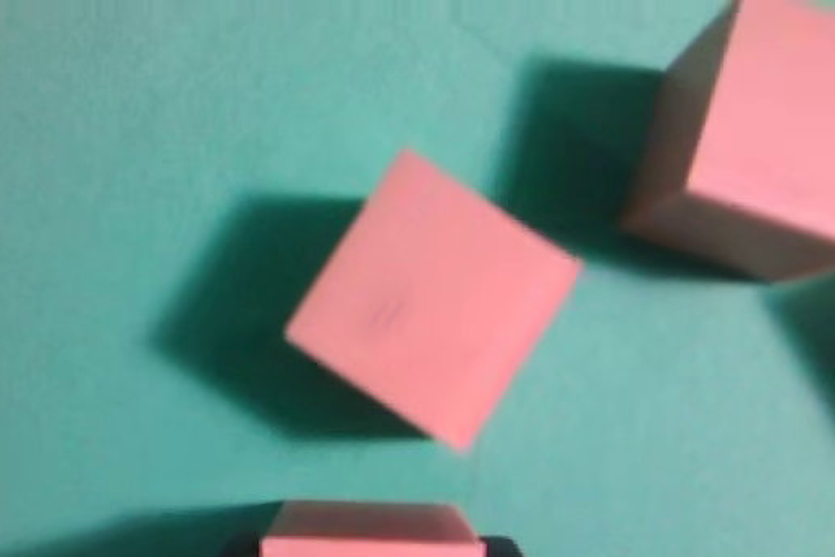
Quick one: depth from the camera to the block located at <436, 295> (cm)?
10.8
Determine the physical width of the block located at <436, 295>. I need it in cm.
3.0
